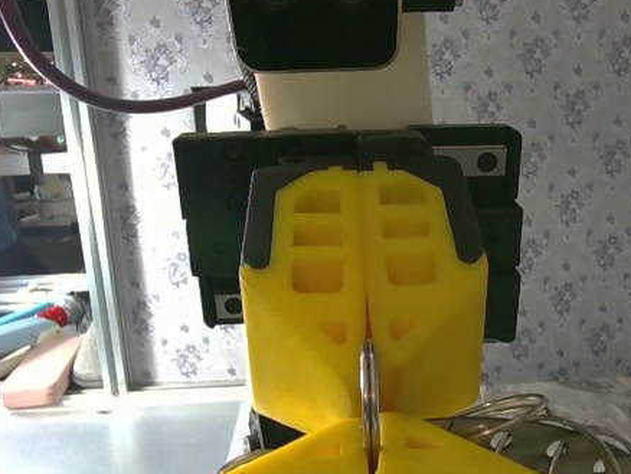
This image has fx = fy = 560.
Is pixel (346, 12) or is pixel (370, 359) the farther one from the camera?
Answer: Pixel (346, 12).
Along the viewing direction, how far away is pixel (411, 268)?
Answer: ~11.7 cm.
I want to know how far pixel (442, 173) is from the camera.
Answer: ~13.7 cm.
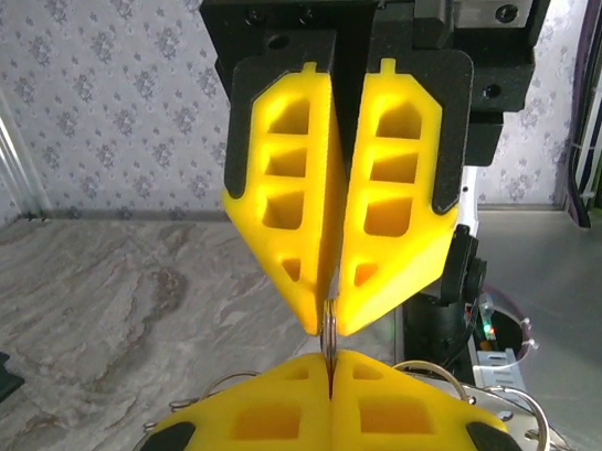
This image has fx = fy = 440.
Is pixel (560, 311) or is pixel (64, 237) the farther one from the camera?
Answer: Pixel (64, 237).
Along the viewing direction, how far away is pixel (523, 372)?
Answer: ~44.4 cm.
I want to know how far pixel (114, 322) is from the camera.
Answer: ~57.1 cm.
